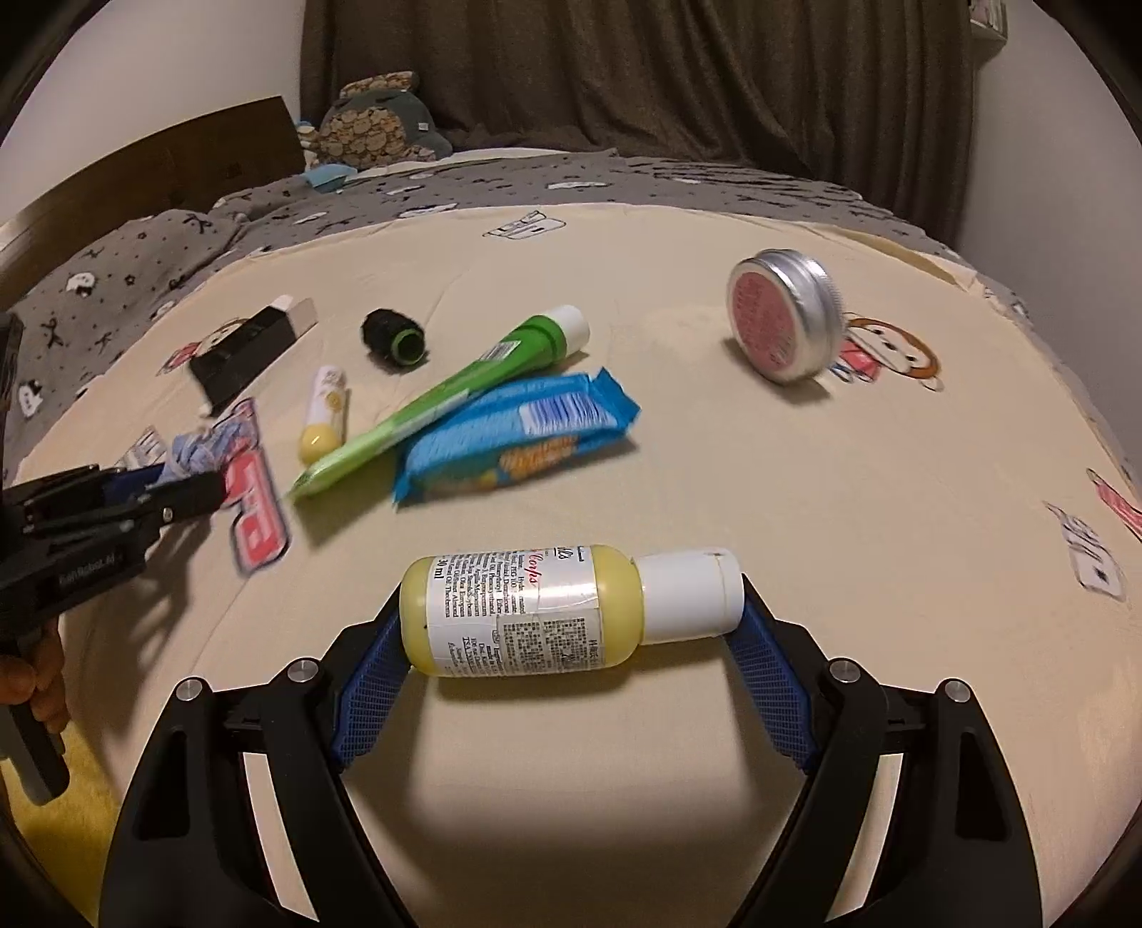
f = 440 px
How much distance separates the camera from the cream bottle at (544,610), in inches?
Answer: Approximately 3.6 in
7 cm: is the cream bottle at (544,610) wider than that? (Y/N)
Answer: N
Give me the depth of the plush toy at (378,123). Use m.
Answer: Approximately 1.120 m
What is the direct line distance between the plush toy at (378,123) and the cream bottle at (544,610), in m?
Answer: Approximately 1.792 m
